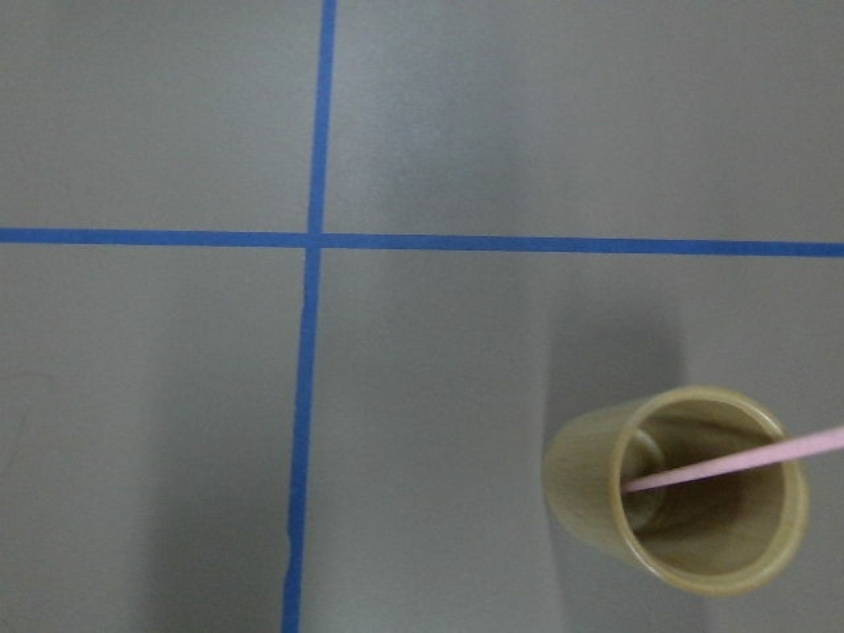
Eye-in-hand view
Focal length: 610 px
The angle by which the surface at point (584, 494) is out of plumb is 0 deg.
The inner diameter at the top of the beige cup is 7 centimeters.
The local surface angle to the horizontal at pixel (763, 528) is 89 deg.
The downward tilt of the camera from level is 78 deg.
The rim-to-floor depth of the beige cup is 12 centimeters.
